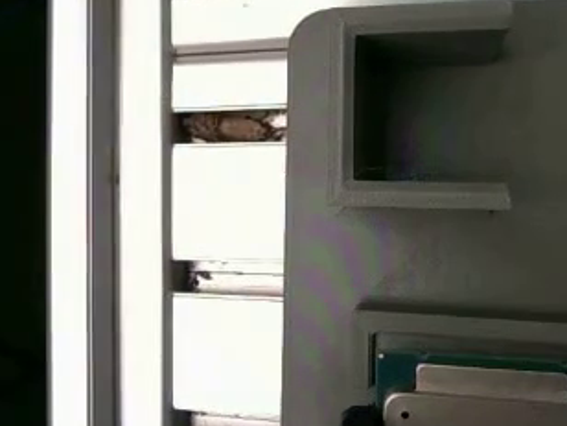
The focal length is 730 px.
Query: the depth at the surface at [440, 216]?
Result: around 15.0 centimeters
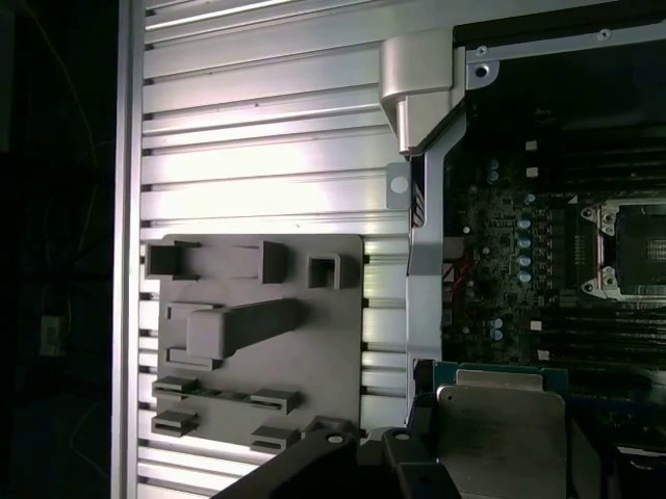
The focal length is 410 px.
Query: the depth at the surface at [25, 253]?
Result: around 152.3 centimeters
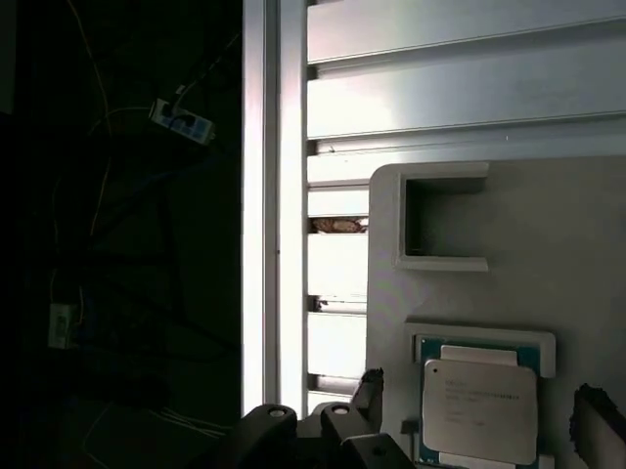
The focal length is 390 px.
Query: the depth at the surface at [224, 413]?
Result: around 90.5 centimeters
